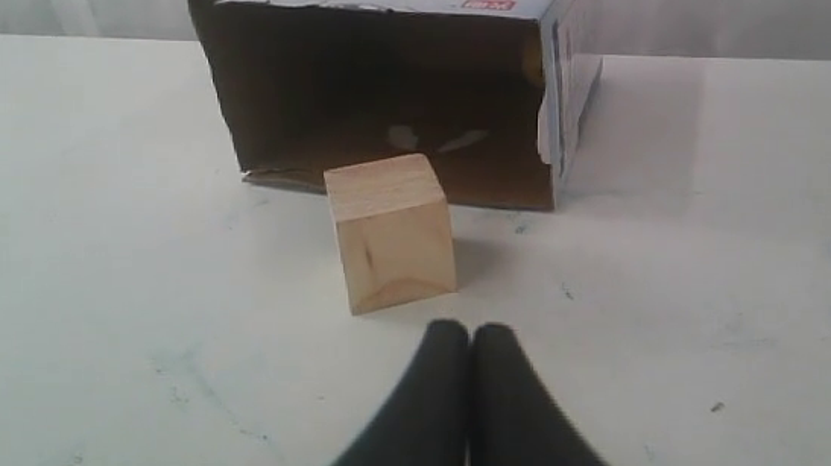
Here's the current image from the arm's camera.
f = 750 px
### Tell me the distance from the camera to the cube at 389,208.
~38.7 cm.

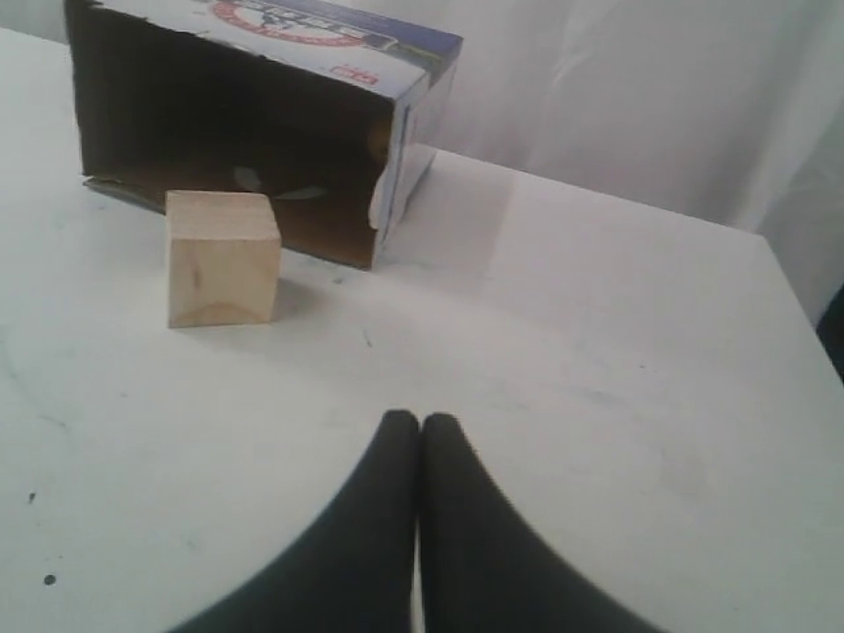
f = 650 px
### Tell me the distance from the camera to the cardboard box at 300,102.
~44.3 cm.

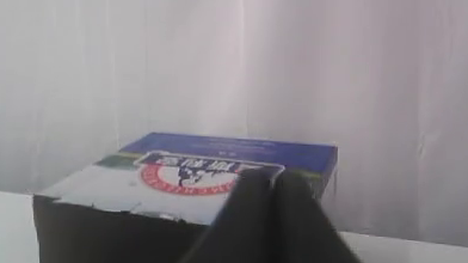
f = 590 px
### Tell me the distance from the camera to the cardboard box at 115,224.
~50.7 cm.

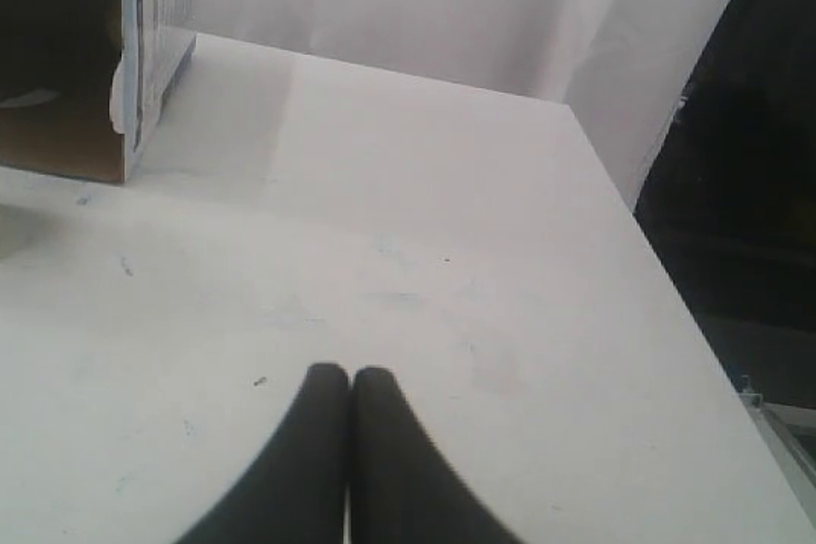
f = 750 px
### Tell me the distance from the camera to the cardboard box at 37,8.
~40.4 cm.

